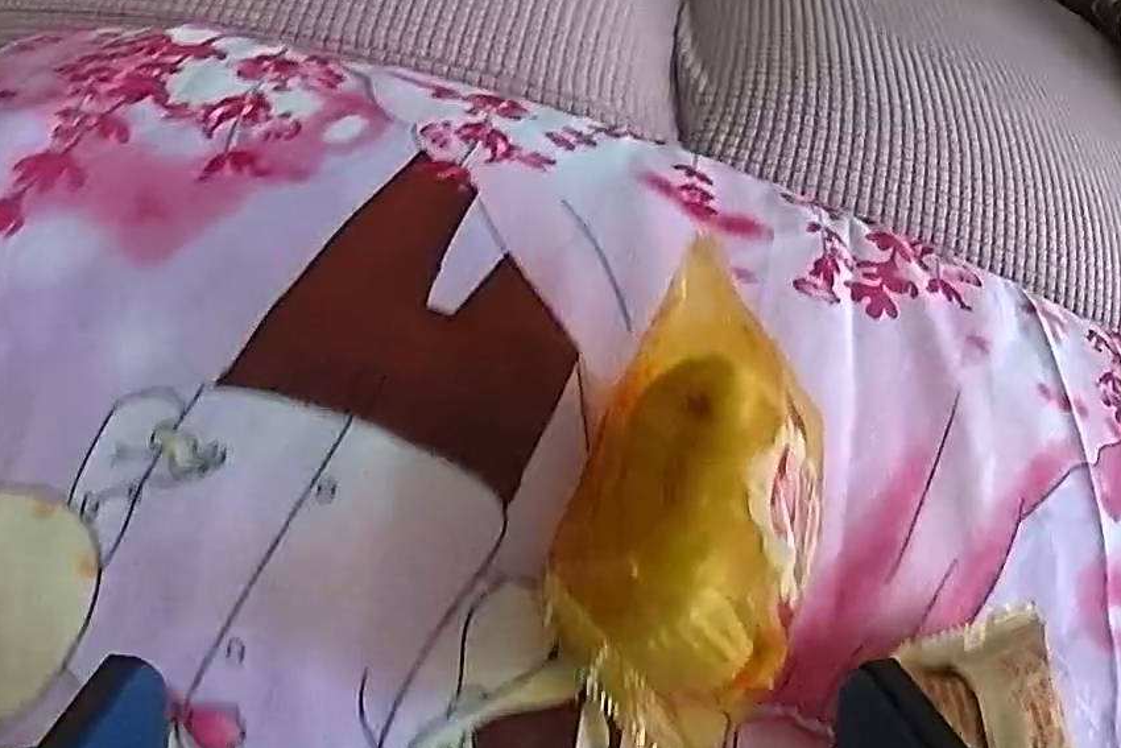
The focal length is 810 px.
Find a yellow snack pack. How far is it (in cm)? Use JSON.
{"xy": [694, 515], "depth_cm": 15.4}
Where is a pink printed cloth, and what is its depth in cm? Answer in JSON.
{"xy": [203, 354], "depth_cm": 20.3}
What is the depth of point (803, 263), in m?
0.274
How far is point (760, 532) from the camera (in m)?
0.154
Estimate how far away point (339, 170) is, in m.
0.253
